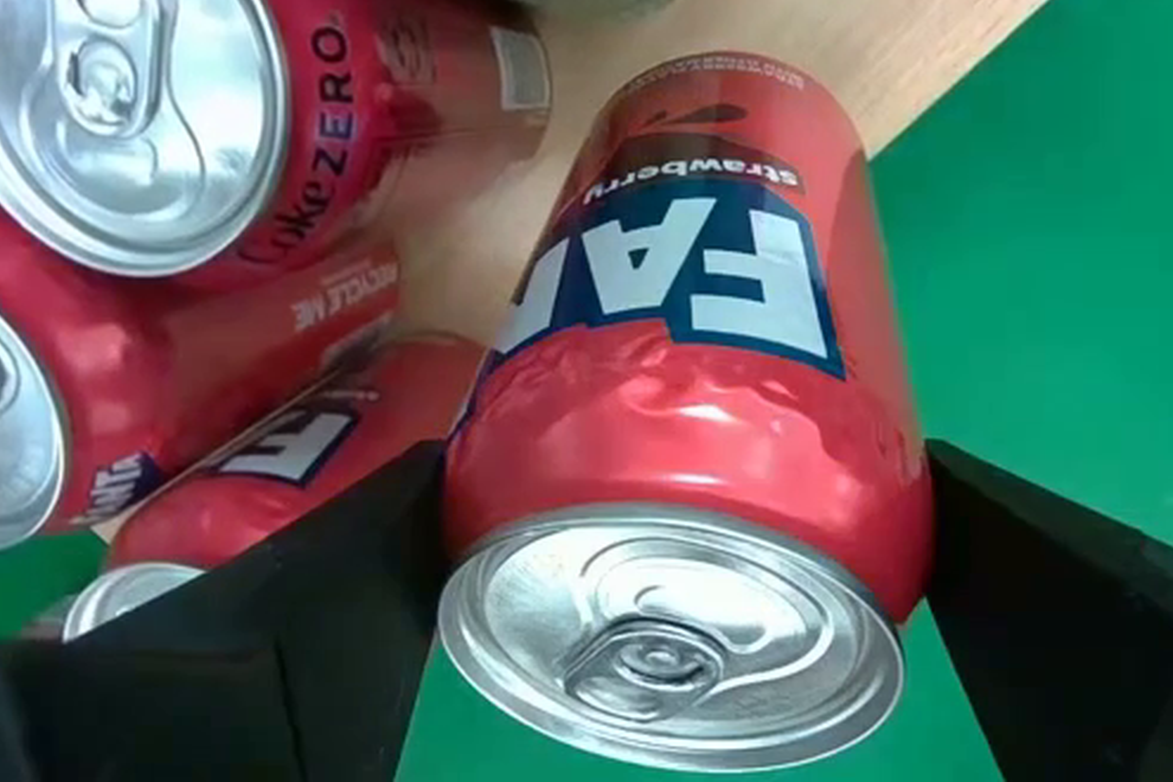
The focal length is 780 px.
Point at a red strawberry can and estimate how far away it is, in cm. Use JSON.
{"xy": [686, 404], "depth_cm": 8.4}
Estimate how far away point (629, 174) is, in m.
0.122
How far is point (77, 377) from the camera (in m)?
0.129
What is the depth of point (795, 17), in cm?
20.2
